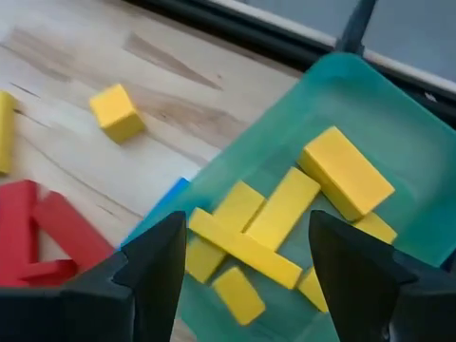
> Should the TCP slide left or right to align with the green tray located at (440, 171)? Use a full sentence.
Relative to my fingers, the green tray located at (440, 171) is on my right.
> Please estimate how far the green tray located at (440, 171) lies ahead of the gripper tips along its pointing axis. I need it in mm. Use a full sentence.
Counting only the direction the gripper points, the green tray located at (440, 171) is ahead of the jaw tips by 112mm.
